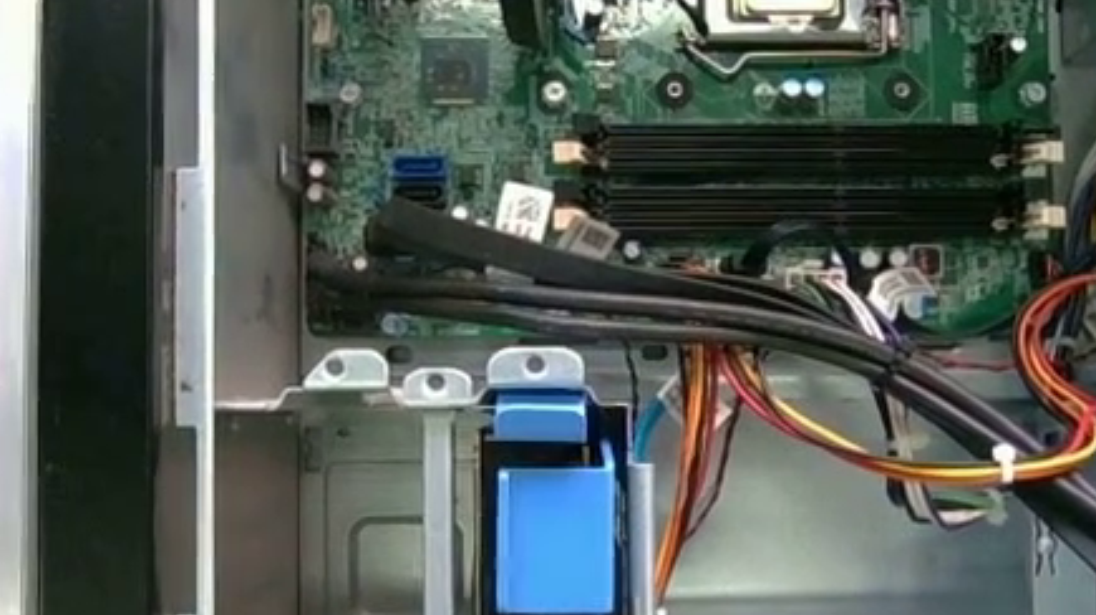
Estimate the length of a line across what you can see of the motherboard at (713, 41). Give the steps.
True size ≈ 24.5 cm
Endpoints: (303, 41), (1049, 41)
Apparent size = 1049 − 303 = 746 px
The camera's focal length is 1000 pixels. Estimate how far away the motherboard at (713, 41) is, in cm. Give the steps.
Distance = focal length × true size / apparent size = 1000 × 24.5 / 746 = 32.8 cm
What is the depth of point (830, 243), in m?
0.31
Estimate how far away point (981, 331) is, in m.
0.32
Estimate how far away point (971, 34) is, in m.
0.33
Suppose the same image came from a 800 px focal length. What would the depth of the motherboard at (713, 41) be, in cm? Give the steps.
Distance = focal length × true size / apparent size = 800 × 24.5 / 746 = 26.3 cm
